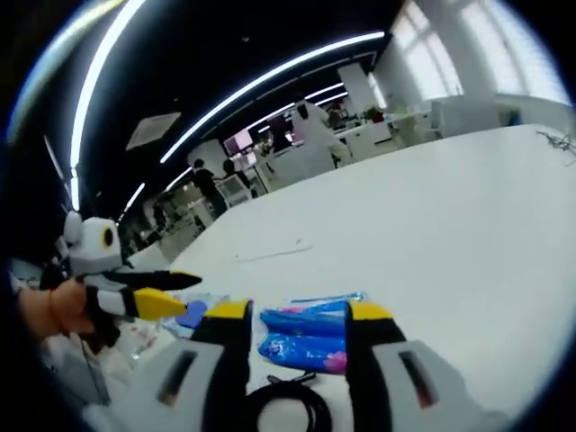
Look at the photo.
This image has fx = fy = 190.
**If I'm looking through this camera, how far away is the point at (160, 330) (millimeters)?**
322

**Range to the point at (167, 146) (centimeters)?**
397

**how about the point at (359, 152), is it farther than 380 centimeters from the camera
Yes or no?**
No.

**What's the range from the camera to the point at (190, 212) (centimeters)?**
445

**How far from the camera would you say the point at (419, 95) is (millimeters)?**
2618

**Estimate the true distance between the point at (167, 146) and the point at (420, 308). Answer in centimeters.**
565

